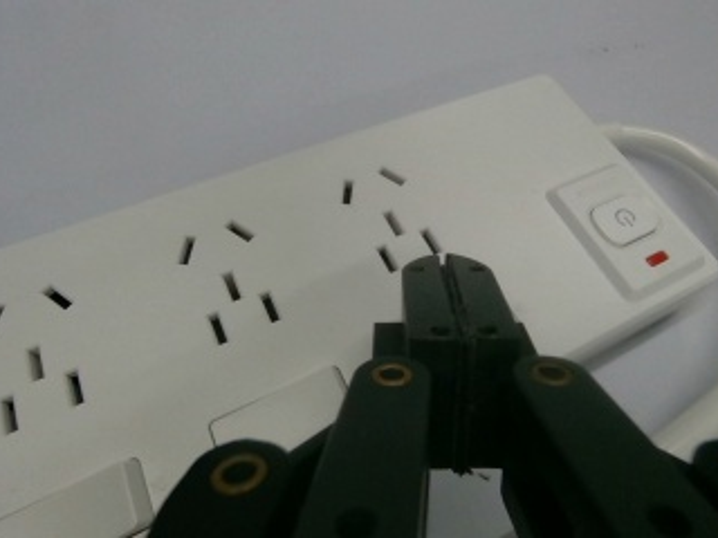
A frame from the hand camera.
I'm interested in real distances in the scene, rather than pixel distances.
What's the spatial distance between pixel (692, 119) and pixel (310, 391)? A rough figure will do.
~185 millimeters.

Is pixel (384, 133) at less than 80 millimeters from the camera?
No.

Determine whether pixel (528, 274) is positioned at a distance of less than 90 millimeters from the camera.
No.

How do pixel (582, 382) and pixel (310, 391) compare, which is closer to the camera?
Pixel (582, 382).

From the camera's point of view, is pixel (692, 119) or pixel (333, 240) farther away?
Pixel (692, 119).

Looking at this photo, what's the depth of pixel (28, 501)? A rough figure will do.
~98 millimeters.

